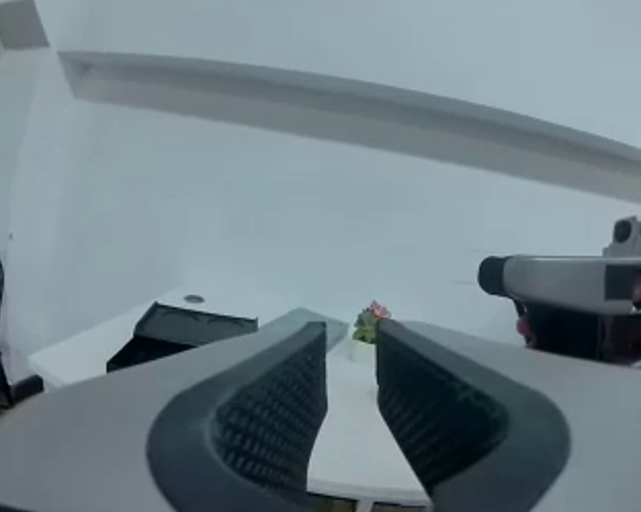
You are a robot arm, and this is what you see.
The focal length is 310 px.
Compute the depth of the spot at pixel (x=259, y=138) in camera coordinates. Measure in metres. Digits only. 0.935
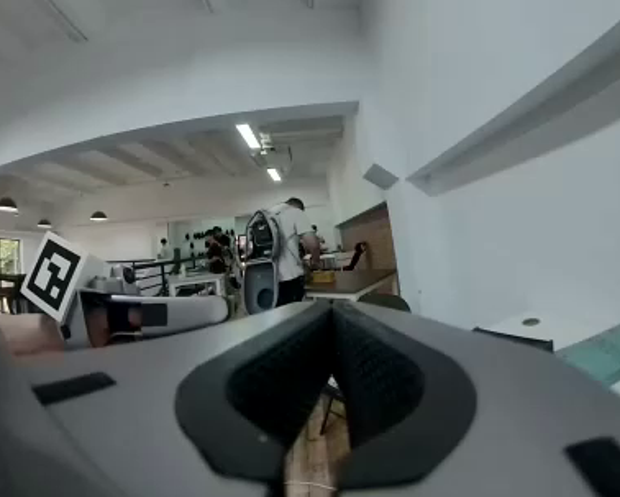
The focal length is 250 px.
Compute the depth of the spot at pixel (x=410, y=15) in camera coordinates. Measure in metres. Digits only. 0.786
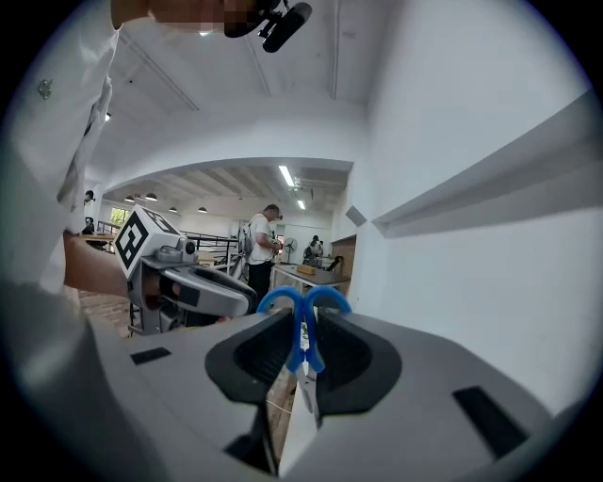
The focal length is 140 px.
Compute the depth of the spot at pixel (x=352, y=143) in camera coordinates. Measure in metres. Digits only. 1.361
